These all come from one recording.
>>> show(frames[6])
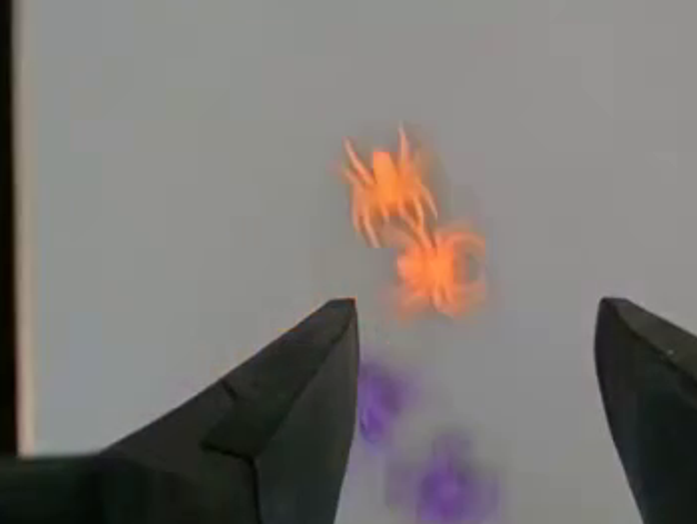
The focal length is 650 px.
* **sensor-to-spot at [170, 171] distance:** 208 mm
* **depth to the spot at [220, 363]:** 204 mm
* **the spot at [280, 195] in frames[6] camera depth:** 201 mm
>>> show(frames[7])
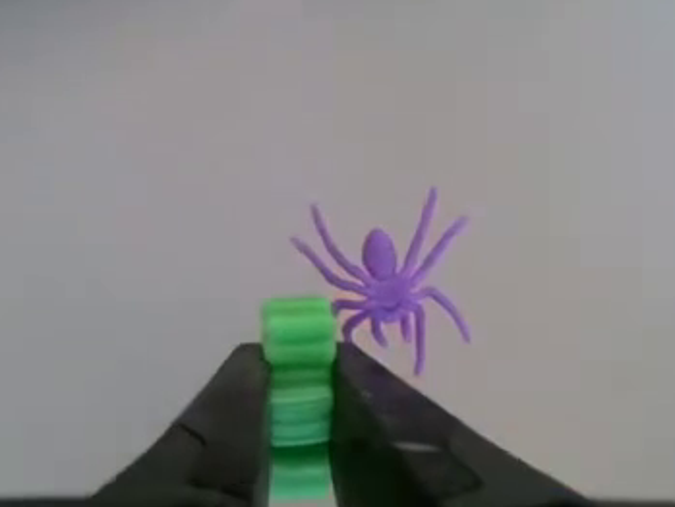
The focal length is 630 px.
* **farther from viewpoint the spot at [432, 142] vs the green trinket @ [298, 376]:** The spot at [432, 142]
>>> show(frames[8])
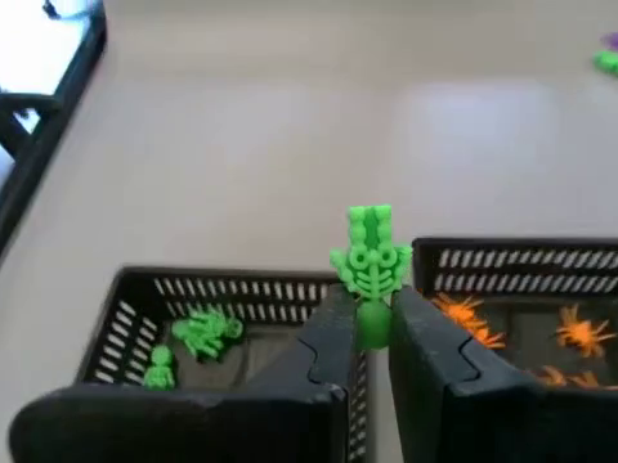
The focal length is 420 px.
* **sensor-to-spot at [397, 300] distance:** 94 mm
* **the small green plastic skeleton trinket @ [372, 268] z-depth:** 99 mm
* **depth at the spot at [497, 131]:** 385 mm
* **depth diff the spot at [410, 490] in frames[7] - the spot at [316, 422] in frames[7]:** -30 mm
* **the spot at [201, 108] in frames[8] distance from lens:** 440 mm
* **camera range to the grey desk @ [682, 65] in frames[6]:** 180 mm
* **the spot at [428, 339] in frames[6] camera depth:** 193 mm
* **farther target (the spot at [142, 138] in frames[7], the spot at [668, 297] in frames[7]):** The spot at [668, 297] in frames[7]
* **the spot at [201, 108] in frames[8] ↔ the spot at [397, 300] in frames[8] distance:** 399 mm
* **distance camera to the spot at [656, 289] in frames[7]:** 224 mm
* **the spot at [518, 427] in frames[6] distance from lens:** 188 mm
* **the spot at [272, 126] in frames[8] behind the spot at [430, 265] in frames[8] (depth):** 150 mm
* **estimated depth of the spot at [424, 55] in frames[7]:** 217 mm
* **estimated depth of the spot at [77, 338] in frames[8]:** 296 mm
